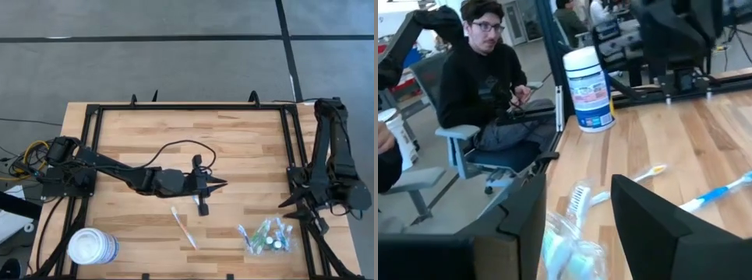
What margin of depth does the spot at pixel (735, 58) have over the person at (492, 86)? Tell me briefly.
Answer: The gap is 104.2 inches.
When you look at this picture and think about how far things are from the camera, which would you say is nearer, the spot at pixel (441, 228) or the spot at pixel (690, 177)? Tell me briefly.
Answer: Going with the spot at pixel (690, 177).
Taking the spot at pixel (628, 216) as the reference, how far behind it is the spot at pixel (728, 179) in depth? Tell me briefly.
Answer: 14.0 inches farther.
